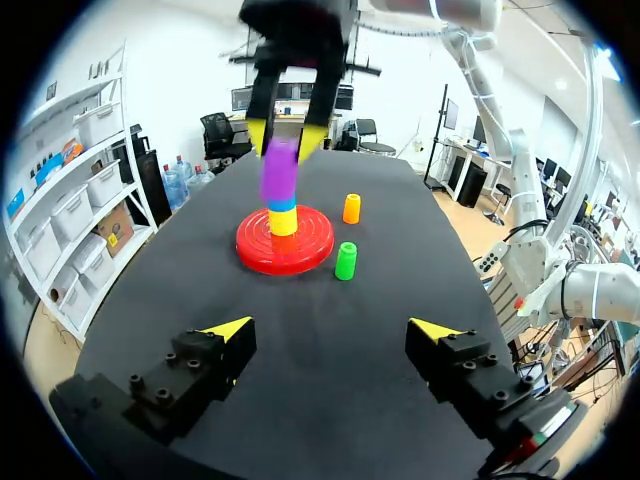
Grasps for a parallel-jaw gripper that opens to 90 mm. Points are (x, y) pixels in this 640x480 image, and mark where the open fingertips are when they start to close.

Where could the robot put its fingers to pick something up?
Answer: [[330, 261], [360, 267]]

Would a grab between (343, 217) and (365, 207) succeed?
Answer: Yes

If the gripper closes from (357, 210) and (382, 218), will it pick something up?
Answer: No

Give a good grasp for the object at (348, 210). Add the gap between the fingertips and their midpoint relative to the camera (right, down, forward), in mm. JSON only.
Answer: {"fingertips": [[339, 209], [364, 213]], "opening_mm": 50, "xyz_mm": [44, -66, 416]}

